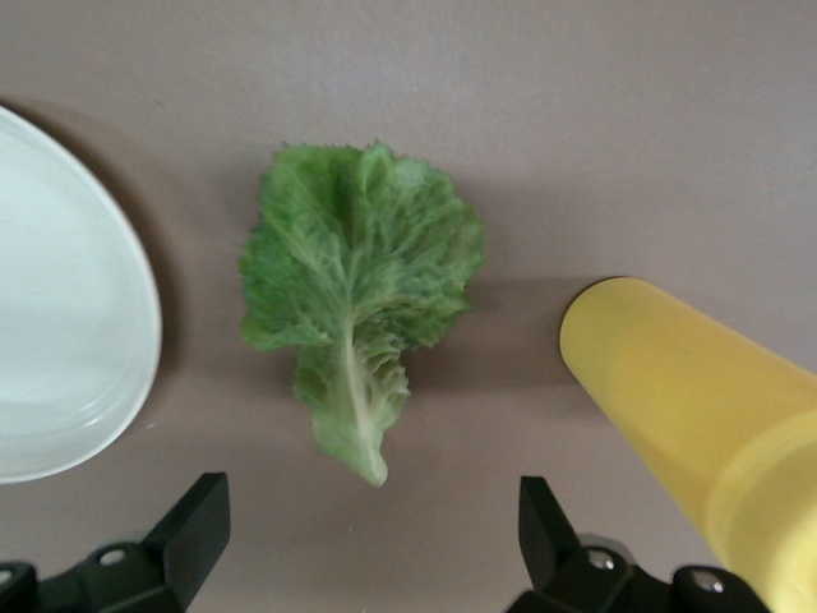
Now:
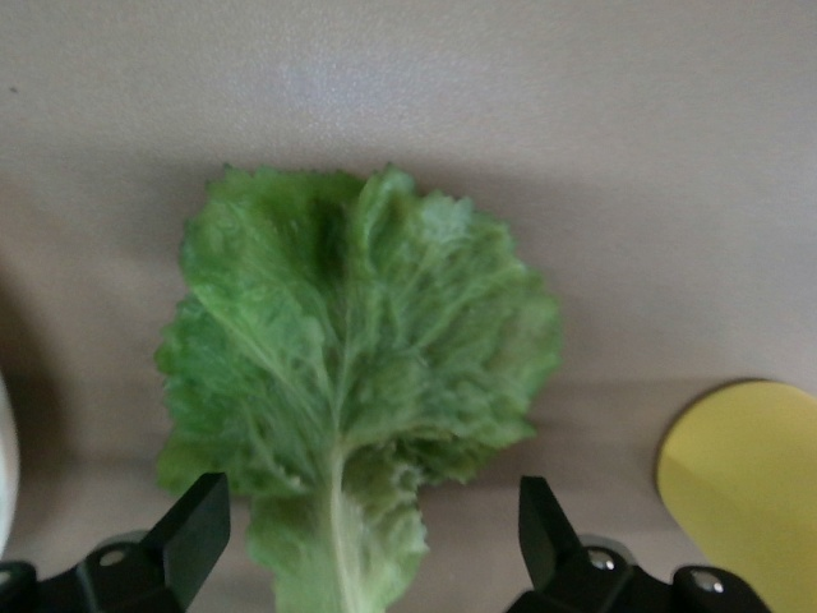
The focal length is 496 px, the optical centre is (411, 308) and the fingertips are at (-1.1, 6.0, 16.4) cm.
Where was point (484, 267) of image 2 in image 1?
[436, 202]
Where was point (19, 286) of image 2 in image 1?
[157, 221]
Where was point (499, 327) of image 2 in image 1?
[447, 240]
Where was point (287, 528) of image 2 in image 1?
[319, 371]
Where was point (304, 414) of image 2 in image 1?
[329, 293]
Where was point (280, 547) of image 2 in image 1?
[314, 385]
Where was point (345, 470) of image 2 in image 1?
[354, 331]
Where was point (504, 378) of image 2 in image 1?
[450, 270]
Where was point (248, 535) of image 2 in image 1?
[294, 380]
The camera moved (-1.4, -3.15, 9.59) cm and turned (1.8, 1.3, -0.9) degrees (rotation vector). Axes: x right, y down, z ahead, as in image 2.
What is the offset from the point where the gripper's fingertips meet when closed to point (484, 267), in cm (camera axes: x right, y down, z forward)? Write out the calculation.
Match in image 1: (436, 202)
Lens distortion: small
Without the rotation = (436, 202) rotated by (-1.8, -1.3, 0.9) degrees = (426, 219)
Parallax in x = 426 - 484 = -58 px
Pixels from centre = 426 - 411 = 15 px
Depth = (focal length * move right - pixels from centre * move ahead) / parallax = (496 * (-1.4) - 15 * 9.59) / (-58) = (-694.4 - 143.85) / (-58) = -838.25 / (-58) = 14.5 cm
Right of the camera = (x - centre x) * depth / focal length = (484 - 411) * 14.5 / 496 = 2.1 cm
Down from the camera = (y - centre y) * depth / focal length = (267 - 308) * 14.5 / 496 = -1.2 cm
Offset = (right, down, depth) - fingertips = (2.1, -1.2, 14.5) - (-1.1, 6.0, 16.4) = (3.2, -7.2, -1.9) cm
Would closing now pinch that exact spot? no
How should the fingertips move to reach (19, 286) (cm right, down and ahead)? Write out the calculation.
Match in image 1: (157, 221)
Lens distortion: small
Without the rotation = (157, 221) rotated by (-1.8, -1.3, 0.9) degrees = (145, 232)
Parallax in x = 145 - 19 = 126 px
Pixels from centre = 145 - 411 = -266 px
Depth = (focal length * move right - pixels from centre * move ahead) / parallax = (496 * (-1.4) - (-266) * 9.59) / 126 = (-694.4 - (-2550.94)) / 126 = 1856.54 / 126 = 14.7 cm
Right of the camera ≈ -11.8 cm
Down from the camera ≈ -0.7 cm
Offset = (right, down, depth) - fingertips = (-11.8, -0.7, 14.7) - (-1.1, 6.0, 16.4) = (-10.7, -6.7, -1.7) cm
Would closing now pinch that exact spot? no
